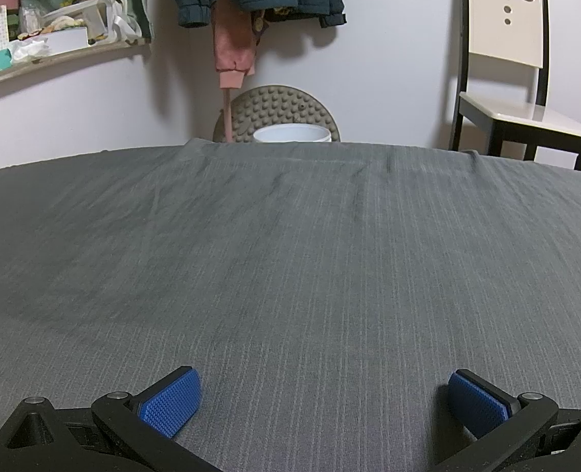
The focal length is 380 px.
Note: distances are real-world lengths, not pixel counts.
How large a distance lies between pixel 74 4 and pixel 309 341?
1.087 meters

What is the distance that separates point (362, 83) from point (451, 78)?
344 mm

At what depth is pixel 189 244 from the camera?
0.245 meters

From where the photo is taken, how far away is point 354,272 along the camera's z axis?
21.4 cm

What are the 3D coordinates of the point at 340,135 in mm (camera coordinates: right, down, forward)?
(191, -396, 1482)

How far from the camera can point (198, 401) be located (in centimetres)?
14.2

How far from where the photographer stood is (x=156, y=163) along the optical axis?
0.367m

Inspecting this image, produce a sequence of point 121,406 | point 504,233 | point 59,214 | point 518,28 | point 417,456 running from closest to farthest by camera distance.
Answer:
point 121,406
point 417,456
point 504,233
point 59,214
point 518,28

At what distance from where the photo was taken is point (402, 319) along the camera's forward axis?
0.181m

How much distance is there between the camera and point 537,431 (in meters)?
0.070

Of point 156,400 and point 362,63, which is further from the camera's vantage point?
point 362,63

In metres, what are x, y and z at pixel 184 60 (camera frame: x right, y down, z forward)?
(-0.391, -0.641, 1.265)

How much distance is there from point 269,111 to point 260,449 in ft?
4.575

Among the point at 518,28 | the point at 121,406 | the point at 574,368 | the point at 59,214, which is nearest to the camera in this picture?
the point at 121,406

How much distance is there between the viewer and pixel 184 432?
13.2cm

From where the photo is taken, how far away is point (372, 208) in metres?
0.279

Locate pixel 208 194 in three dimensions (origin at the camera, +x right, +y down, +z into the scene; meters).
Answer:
(-0.065, -0.034, 0.305)

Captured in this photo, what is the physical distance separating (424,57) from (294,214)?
1302 millimetres

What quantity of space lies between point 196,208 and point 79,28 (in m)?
0.845

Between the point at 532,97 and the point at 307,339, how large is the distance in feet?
5.099

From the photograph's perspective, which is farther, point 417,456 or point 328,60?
point 328,60

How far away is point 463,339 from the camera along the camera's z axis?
0.166 meters

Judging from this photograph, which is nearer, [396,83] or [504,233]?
[504,233]
